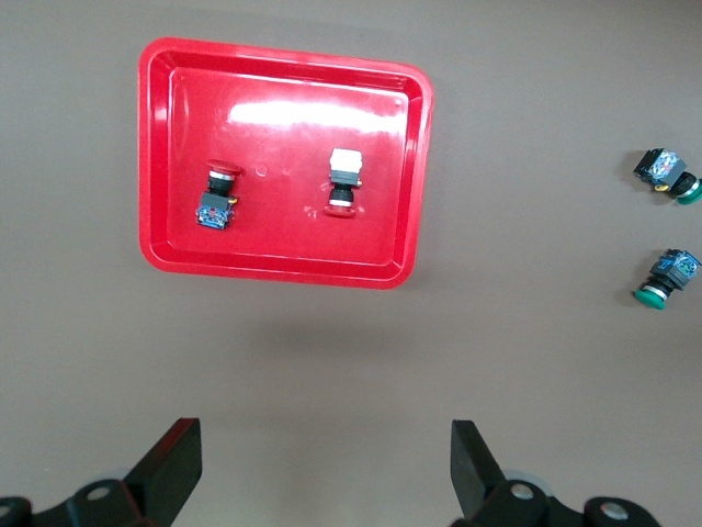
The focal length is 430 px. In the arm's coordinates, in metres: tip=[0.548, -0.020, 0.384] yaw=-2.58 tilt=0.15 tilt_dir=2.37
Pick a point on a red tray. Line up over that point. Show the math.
Red tray: at (264, 110)
Spot straight below the gripper: (335, 247)
Gap right in the image ≈ -0.079 m
Gap up in the image ≈ 0.167 m
Image right, in the arm's axes = (cos(yaw), sin(yaw)) = (cos(-2.58), sin(-2.58)) = (-0.846, -0.533)
Image up, in the arm's axes = (-sin(yaw), cos(yaw)) = (0.533, -0.846)
Move = gap right * image right + gap up * image up = -0.079 * (-0.846, -0.533) + 0.167 * (0.533, -0.846) = (0.156, -0.099) m
New position = tip + move = (0.548, -0.020) + (0.156, -0.099) = (0.704, -0.119) m
Distance to move = sqrt(0.156^2 + (-0.099)^2) = 0.185 m
Lined up before the move (within 0.02 m)? 0.185 >= 0.02, so no
